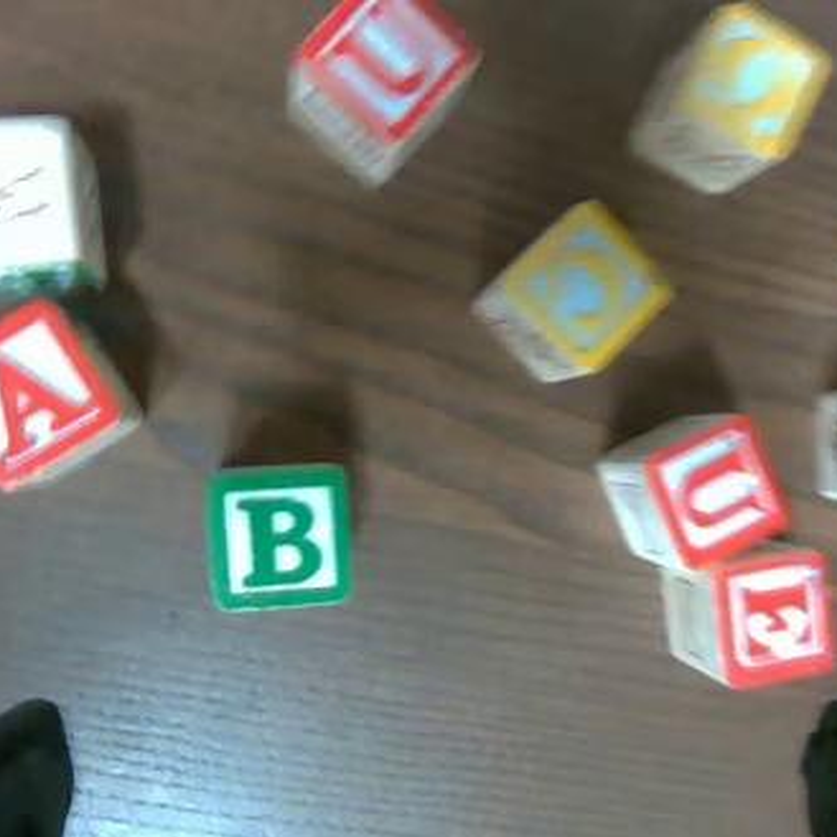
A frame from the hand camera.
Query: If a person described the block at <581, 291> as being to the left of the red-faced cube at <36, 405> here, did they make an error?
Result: Yes.
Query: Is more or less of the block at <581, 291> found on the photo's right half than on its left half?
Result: More.
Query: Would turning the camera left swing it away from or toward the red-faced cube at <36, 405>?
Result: Toward.
